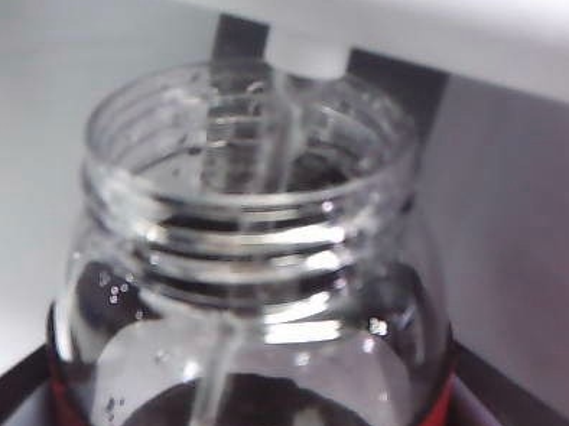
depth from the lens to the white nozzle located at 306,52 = 8.3cm
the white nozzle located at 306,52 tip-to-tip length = 1.1cm
